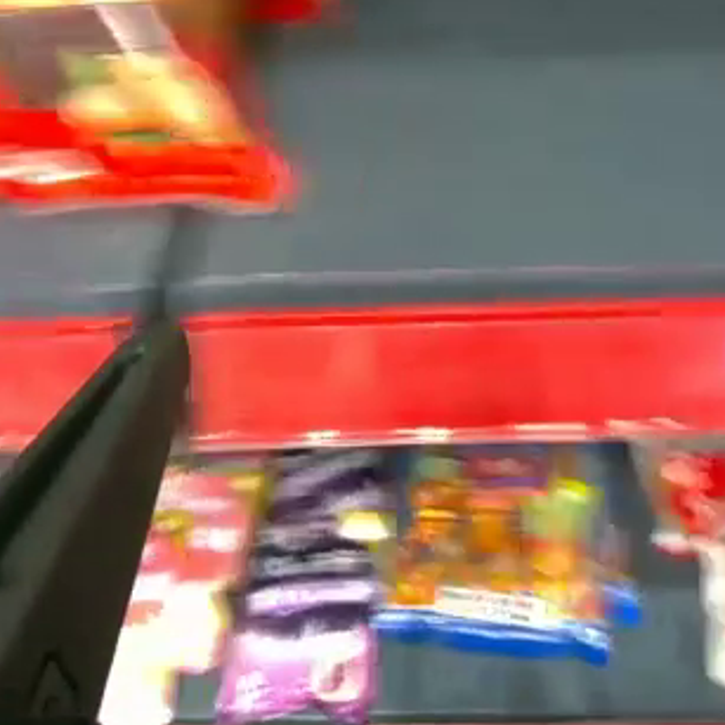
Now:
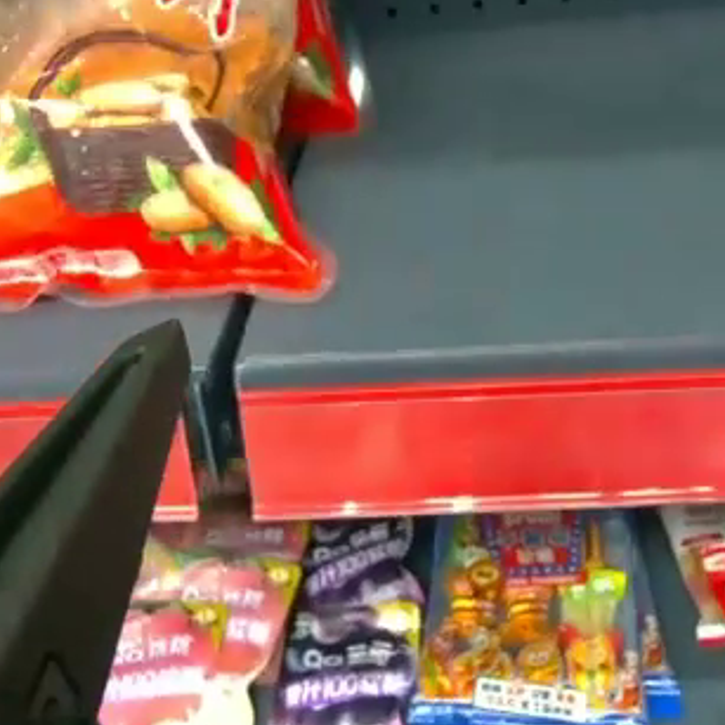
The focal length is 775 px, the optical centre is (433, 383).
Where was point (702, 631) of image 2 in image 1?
[658, 537]
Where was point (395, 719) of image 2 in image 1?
[359, 625]
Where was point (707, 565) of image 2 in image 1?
[666, 474]
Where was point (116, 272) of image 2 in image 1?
[44, 178]
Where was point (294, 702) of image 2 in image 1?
[258, 608]
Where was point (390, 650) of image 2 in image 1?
[353, 558]
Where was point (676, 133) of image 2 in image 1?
[664, 29]
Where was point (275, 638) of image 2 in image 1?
[238, 546]
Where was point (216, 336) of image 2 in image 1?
[155, 249]
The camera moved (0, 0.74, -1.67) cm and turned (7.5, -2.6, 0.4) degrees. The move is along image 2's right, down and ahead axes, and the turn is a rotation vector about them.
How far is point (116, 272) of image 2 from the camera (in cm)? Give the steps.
Match in image 1: (44, 178)
Lens distortion: small
Corrected for the turn = (44, 178) rotated by (-7.5, 2.6, -0.4) degrees = (95, 289)
Shift in x = 95 − 116 = -21 px
Pixels from centre = 95 − 433 = -338 px
Depth = (focal length × move right − pixels from centre × move ahead) ÷ shift = (775 × 0 − (-338) × (-1.67)) ÷ (-21) = (0 − 564.46) ÷ (-21) = -564.46 ÷ (-21) = 26.9 cm
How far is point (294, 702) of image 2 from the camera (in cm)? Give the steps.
Match in image 1: (258, 608)
Lens distortion: small
Corrected for the turn = (258, 608) rotated by (-7.5, 2.6, -0.4) degrees = (289, 721)
Shift in y = 721 − 702 = 19 px
Pixels from centre = 721 − 383 = 338 px
Depth = (focal length × move down − pixels from centre × move ahead) ÷ shift = (775 × 0.74 − 338 × (-1.67)) ÷ 19 = (573.5 − (-564.46)) ÷ 19 = 1137.96 ÷ 19 = 59.9 cm
